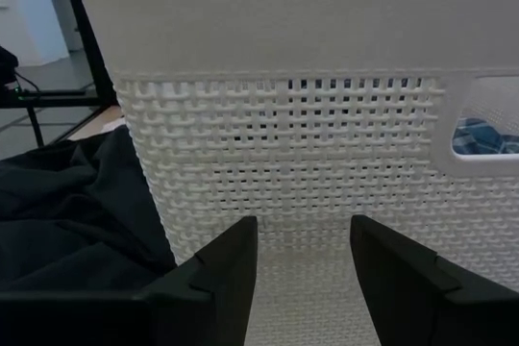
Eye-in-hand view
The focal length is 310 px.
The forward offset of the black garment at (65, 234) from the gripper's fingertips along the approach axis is 8.7 centimetres.
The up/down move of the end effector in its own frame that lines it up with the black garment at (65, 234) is 5.7 centimetres down.
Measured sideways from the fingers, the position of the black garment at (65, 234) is 15.2 centimetres to the left.
